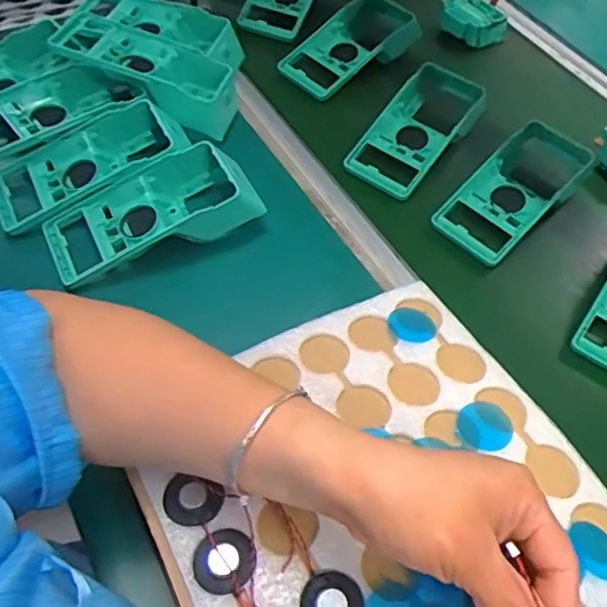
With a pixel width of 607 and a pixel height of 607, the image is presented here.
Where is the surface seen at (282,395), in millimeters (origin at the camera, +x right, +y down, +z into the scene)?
(-10, 46, 303)

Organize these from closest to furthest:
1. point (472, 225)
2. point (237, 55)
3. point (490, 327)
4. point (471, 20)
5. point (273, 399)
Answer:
point (273, 399) → point (490, 327) → point (472, 225) → point (237, 55) → point (471, 20)

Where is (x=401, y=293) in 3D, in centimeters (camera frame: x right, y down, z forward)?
(7.3, -0.7, 45.9)

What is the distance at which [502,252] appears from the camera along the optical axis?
0.598 meters

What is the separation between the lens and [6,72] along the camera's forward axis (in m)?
0.681

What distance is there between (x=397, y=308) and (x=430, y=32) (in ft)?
1.928

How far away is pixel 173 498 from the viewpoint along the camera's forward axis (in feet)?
1.157

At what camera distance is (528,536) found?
264 millimetres

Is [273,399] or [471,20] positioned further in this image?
[471,20]

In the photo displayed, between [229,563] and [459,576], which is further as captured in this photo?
[229,563]

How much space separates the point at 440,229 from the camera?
612 mm

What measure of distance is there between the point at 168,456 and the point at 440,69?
1.913 feet

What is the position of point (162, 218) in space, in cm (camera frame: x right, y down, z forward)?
(-13.1, -8.0, 57.5)

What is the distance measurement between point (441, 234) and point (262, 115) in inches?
10.09

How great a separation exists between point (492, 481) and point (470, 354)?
176 mm

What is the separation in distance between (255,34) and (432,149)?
0.308 m

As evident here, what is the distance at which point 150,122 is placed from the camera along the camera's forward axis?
2.034 ft

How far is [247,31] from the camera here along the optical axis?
80.6 centimetres

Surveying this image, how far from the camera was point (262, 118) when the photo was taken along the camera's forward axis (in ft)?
2.310

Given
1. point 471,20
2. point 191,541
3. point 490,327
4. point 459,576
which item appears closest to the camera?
point 459,576

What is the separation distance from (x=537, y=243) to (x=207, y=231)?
335 mm

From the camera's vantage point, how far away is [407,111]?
712mm

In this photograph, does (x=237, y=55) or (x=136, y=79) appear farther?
(x=237, y=55)
